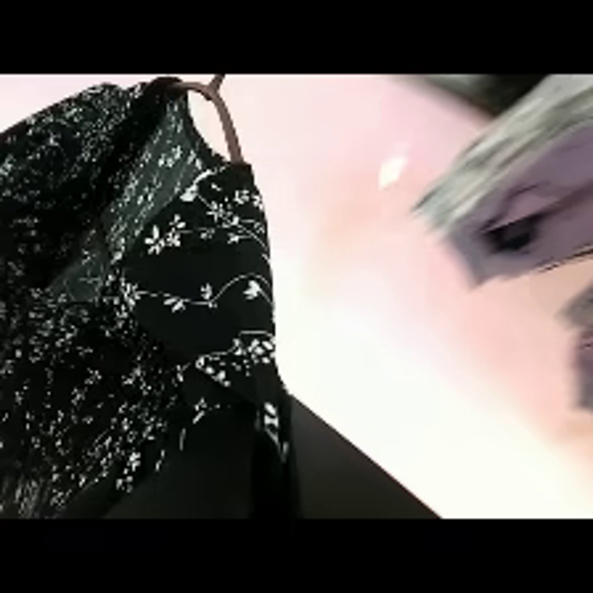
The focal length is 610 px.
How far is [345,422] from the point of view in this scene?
591 mm

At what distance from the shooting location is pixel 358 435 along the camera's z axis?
587 mm
